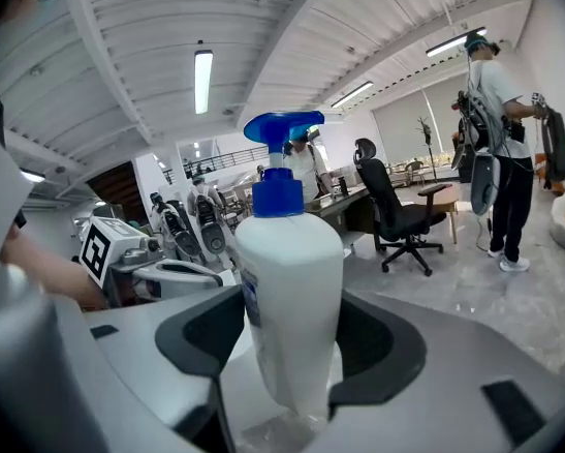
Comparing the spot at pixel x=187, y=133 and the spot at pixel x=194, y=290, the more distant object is the spot at pixel x=187, y=133.
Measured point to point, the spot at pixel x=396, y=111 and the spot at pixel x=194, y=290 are 5.59 m apart.
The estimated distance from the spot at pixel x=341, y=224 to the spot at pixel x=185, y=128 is 3.53 m.
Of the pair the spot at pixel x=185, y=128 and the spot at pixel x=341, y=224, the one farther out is the spot at pixel x=185, y=128.
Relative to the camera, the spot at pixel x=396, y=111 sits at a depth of 3.14 m.
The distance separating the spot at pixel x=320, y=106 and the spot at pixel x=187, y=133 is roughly 3.19 m.
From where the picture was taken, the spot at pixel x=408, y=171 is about 3.48 m away.
